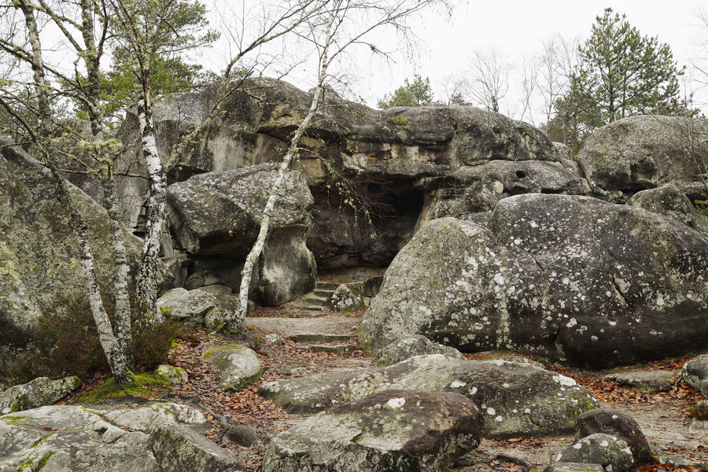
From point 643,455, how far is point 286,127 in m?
16.1

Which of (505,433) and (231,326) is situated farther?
(231,326)

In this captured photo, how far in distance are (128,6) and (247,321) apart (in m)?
8.20

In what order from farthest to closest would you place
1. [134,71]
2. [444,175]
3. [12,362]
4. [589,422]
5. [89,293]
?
[444,175] → [134,71] → [12,362] → [89,293] → [589,422]

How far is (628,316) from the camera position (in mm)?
8570

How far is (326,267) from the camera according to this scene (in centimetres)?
2166

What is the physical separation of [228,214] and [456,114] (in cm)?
1075

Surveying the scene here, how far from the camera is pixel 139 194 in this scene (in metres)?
19.9

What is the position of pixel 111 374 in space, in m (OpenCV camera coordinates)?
(-3.31, 1.89, 6.28)

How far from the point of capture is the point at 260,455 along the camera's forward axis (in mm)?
4699

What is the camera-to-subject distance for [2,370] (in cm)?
697

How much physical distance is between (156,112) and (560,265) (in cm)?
1538

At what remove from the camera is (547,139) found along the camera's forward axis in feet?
68.2

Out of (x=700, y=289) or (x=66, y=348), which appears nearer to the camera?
(x=66, y=348)

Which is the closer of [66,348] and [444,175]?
[66,348]

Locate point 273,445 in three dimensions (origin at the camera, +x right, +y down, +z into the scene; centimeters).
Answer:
(-71, 184, 403)

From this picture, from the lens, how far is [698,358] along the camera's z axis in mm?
6957

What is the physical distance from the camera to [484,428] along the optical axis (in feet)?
17.1

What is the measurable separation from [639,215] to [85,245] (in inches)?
391

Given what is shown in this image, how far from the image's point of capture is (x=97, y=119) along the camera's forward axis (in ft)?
22.0

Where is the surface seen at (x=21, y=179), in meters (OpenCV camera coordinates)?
(-6.13, -1.04, 8.48)

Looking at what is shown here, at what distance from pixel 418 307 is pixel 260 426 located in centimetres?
471

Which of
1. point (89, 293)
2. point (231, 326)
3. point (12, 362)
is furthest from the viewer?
point (231, 326)
